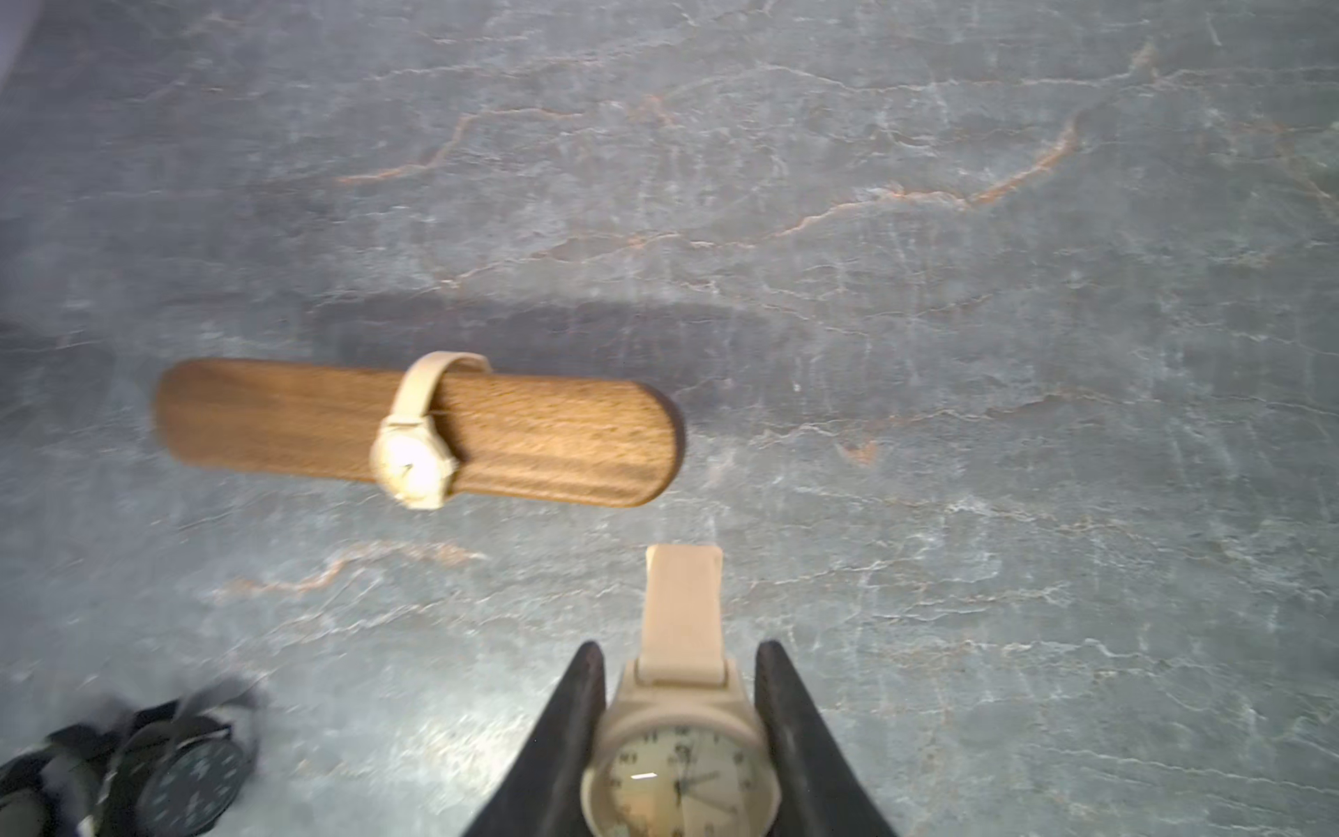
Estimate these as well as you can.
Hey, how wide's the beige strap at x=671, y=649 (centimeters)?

1.4 centimeters

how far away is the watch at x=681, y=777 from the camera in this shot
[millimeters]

66 millimeters

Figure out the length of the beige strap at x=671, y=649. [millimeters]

24 millimeters

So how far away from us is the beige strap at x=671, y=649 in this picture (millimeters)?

78 millimeters

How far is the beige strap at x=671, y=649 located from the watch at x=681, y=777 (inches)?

0.6 inches

